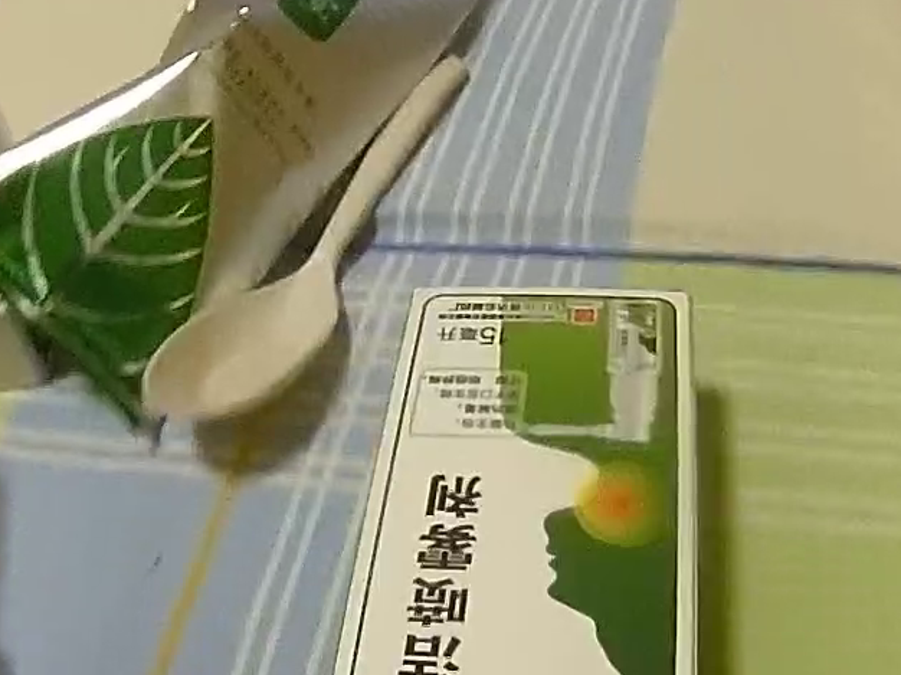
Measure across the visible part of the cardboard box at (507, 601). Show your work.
Physical size ≈ 4.9 cm
Edges: (351, 600), (694, 604)
Size in the image = √((694 − 351)² + (604 − 600)²) = 343 px
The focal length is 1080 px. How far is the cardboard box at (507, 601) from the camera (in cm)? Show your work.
Distance = focal length × physical size / size in the image = 1080 × 4.9 / 343 = 15.4 cm
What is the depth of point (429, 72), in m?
0.30
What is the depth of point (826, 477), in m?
0.21
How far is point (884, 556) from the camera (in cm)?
20.2
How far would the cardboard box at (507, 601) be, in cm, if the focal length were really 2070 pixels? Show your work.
Distance = focal length × physical size / size in the image = 2070 × 4.9 / 343 = 29.6 cm
